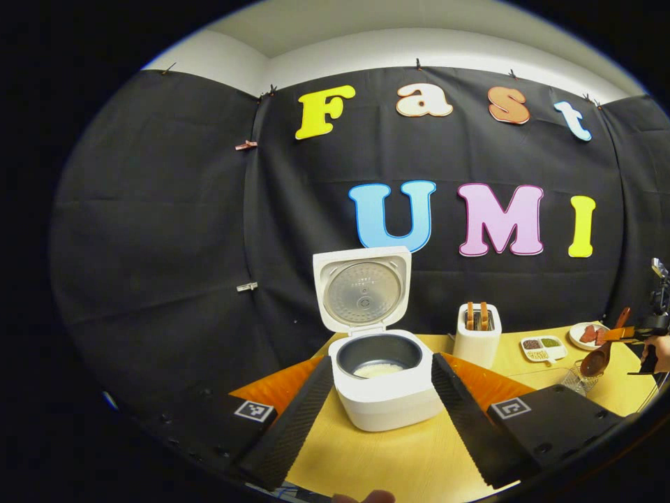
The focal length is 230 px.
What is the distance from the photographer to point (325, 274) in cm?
51.6

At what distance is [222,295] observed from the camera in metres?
0.850

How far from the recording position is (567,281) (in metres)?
0.540

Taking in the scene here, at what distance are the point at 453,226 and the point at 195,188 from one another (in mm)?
1016

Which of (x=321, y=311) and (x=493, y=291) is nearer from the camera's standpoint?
(x=321, y=311)

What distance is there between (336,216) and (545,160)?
93.7cm

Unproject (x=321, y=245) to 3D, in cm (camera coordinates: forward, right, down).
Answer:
(92.9, -5.8, -2.8)

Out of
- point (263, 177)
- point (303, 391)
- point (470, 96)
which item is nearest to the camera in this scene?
point (303, 391)

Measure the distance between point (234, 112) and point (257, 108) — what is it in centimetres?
18.7

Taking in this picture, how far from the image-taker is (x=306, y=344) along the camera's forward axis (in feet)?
3.515

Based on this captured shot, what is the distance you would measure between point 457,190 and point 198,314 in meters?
1.118

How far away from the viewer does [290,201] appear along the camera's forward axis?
3.072 ft

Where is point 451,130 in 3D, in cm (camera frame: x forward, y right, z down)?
(66.5, 42.7, -54.5)

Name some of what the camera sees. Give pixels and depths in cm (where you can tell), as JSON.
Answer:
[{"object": "rice cooker", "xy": [382, 377], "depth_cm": 34.7}, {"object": "wire basket", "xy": [577, 381]}, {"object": "wooden spoon", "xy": [598, 360]}, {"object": "table", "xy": [389, 461]}]

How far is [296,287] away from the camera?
1016mm

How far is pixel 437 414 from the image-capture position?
30.9 centimetres

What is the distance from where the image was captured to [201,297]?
75.0cm

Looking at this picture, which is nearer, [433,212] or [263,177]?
[433,212]
